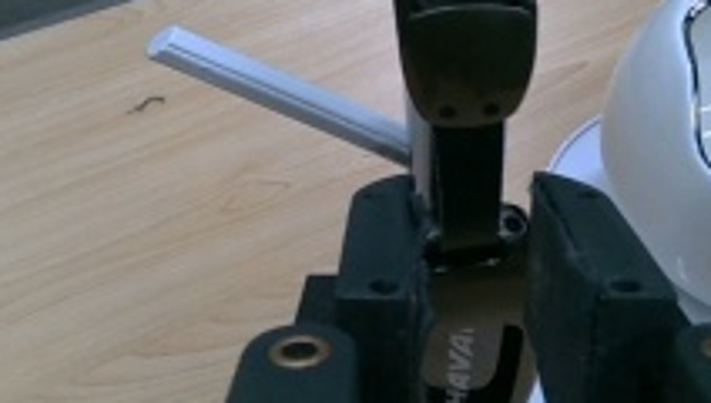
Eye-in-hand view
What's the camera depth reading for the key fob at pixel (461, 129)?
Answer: 3.9 inches
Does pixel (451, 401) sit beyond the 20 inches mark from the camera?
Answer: No
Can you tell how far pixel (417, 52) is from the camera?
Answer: 3.5 inches
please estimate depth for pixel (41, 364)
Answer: 10.9 inches
